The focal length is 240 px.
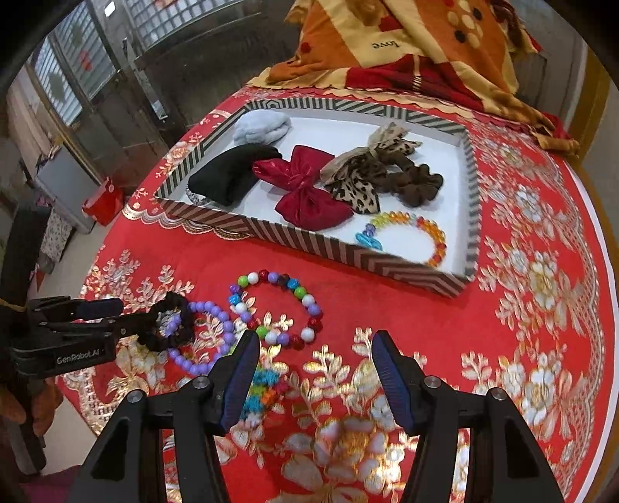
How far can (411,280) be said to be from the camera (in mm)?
167

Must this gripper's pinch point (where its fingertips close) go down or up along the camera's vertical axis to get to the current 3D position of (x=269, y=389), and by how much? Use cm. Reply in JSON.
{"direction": "down", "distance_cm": 4.5}

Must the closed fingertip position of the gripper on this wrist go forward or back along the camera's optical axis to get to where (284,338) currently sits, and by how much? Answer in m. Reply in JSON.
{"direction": "forward", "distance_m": 0.037}

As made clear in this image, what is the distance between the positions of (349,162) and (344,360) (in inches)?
6.71

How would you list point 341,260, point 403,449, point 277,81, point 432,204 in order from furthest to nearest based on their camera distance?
1. point 277,81
2. point 432,204
3. point 341,260
4. point 403,449

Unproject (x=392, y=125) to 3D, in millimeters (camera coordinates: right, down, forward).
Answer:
(91, -168, 219)

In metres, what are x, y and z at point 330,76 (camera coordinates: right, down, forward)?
(0.036, -0.392, 0.351)

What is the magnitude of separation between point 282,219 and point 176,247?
4.94 inches

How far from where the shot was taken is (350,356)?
0.161m

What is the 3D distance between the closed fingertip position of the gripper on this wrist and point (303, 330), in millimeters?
38

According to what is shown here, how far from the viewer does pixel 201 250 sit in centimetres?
22.4

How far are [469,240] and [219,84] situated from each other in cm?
101.9

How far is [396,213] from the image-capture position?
0.670 ft

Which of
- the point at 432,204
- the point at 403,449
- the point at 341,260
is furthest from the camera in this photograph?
the point at 432,204

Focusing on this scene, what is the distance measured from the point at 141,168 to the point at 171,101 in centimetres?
69.8

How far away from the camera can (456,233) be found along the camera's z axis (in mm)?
186

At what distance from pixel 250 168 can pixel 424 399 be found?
25.6cm

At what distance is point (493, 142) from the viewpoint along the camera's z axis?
0.248 metres

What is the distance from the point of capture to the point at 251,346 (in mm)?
106

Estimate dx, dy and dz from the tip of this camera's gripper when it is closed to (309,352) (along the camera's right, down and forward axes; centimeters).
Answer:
(-0.3, 2.0, 3.7)

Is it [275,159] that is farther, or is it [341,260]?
[275,159]

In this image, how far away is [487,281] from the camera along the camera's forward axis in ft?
0.545

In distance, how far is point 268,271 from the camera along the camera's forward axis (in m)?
0.194

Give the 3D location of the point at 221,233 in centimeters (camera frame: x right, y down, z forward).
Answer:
(-9.2, -4.2, 22.9)

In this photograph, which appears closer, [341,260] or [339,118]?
[341,260]

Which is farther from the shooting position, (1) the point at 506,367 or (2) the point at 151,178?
(2) the point at 151,178

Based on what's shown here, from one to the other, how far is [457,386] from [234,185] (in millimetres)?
268
